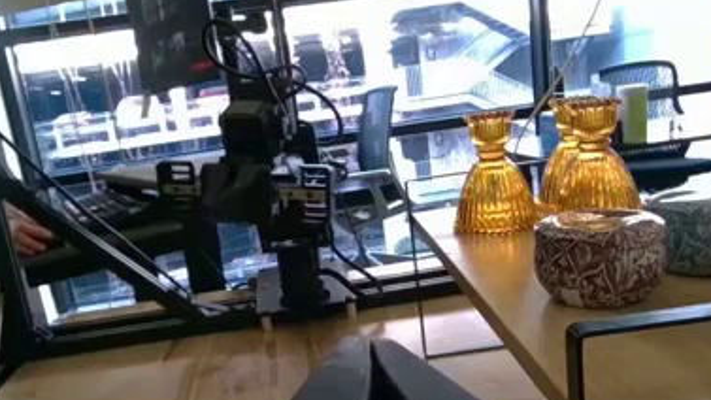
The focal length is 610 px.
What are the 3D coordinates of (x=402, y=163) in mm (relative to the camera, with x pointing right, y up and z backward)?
(284, 220, -3812)

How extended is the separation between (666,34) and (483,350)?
158.10 inches

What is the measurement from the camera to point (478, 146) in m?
0.505

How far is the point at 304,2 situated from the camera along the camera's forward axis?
3569 millimetres

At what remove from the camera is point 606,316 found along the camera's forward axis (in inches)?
11.60

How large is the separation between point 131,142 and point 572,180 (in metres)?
3.120

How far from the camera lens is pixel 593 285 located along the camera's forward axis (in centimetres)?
29.9

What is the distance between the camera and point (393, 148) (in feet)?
12.427

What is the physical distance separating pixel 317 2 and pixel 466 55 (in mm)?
944

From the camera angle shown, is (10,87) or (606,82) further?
(606,82)

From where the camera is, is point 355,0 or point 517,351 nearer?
point 517,351

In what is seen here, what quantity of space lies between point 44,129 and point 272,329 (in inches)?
116.83

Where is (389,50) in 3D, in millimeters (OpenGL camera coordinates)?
(194, 876, -3700)

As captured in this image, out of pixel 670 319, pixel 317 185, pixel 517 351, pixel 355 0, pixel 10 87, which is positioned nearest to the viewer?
pixel 670 319

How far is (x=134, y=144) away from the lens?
3.260 meters

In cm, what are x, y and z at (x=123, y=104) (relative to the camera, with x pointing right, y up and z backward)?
(-123.6, 50.5, -322.1)

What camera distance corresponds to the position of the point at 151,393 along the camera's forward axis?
0.589 meters

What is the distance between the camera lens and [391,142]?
3783 millimetres

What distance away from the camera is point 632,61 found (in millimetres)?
3905

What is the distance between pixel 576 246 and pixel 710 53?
443.9cm

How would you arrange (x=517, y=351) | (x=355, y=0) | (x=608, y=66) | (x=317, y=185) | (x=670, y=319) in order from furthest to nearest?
(x=608, y=66) → (x=355, y=0) → (x=317, y=185) → (x=517, y=351) → (x=670, y=319)

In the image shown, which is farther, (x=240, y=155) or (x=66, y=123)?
(x=66, y=123)

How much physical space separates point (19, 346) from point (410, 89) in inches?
127.61
